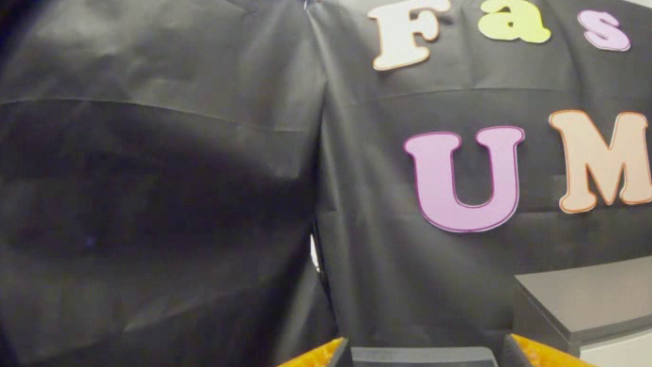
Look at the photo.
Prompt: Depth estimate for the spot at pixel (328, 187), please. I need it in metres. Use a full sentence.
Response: Measured from the camera, the spot at pixel (328, 187) is 0.715 m away.

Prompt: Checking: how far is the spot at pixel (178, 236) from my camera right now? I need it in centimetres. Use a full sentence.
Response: The camera sees the spot at pixel (178, 236) at a depth of 42.0 cm.

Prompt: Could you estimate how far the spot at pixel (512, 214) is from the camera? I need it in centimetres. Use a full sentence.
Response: From the viewpoint of this photo, the spot at pixel (512, 214) is 57.7 cm away.

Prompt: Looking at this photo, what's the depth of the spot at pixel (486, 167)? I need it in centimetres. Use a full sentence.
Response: Seen from the camera, the spot at pixel (486, 167) lies at a depth of 61.3 cm.

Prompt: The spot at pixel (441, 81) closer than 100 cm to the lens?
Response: Yep.

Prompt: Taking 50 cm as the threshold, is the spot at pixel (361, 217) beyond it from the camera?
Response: Yep.

